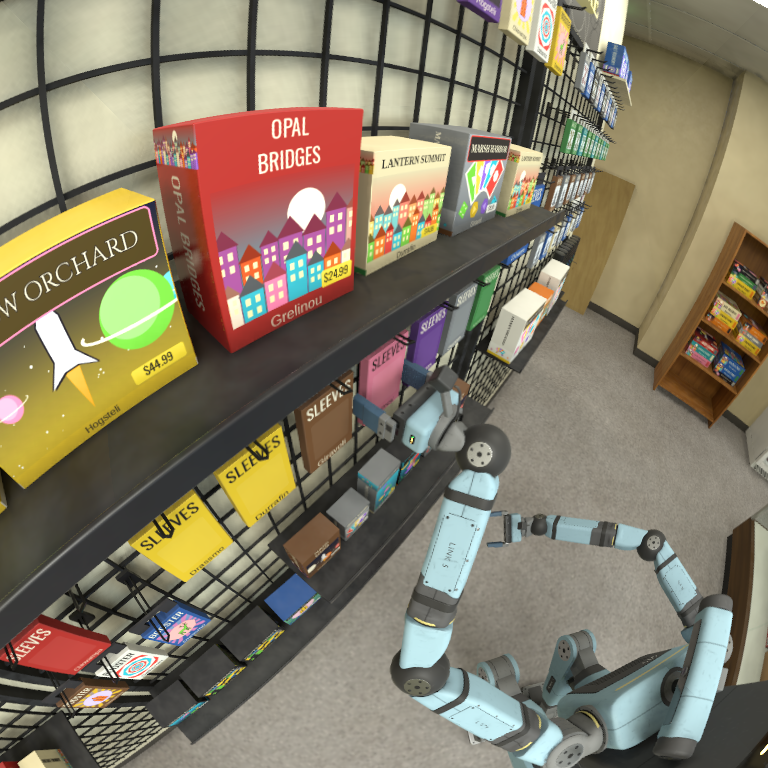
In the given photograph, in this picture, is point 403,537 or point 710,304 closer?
point 403,537

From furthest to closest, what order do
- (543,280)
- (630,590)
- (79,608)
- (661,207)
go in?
(661,207)
(630,590)
(543,280)
(79,608)

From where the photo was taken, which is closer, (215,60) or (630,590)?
(215,60)

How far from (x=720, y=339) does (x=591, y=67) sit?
3294mm

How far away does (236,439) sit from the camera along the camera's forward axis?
0.156 meters

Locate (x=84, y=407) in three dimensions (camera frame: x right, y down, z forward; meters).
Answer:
(-0.154, 0.012, 0.136)

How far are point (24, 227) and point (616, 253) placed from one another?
4325 millimetres

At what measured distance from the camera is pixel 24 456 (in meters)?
0.111

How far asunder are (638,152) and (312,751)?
506.9cm

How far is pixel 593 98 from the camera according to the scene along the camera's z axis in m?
0.697

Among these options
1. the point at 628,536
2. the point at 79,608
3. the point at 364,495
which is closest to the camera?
the point at 79,608

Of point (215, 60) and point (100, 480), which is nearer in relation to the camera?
point (100, 480)

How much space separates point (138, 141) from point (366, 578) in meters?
0.978

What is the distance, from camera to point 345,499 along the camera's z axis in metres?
0.672

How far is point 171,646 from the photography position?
56.6 cm

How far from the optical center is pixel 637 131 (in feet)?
7.324

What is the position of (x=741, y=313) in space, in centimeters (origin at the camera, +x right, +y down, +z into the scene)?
(325.0, -64.1, 199.4)

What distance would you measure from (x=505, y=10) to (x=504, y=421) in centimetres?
234.7

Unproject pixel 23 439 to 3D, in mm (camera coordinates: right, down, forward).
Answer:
(-178, 27, 108)

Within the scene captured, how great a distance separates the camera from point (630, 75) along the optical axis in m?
1.049

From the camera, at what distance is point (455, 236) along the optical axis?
0.364 meters

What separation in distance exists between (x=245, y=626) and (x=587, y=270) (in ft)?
13.521

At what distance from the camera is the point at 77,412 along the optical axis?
0.133m
